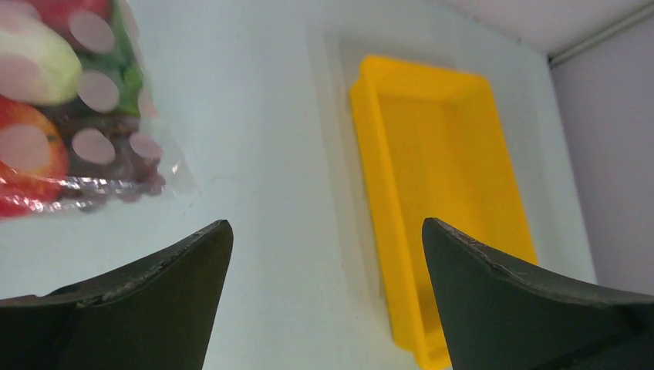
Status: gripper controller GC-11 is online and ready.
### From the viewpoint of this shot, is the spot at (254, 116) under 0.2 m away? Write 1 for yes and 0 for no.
0

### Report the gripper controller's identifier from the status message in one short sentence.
The gripper controller is GC-11.

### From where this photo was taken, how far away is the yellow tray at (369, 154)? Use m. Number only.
0.420

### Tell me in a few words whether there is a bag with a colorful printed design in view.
Yes, at the upper left.

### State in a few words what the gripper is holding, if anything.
Nothing, it's empty.

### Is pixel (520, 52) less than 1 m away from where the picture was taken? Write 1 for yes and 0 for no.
1

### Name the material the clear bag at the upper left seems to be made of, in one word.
Plastic

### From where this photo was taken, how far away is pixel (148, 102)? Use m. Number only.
0.335

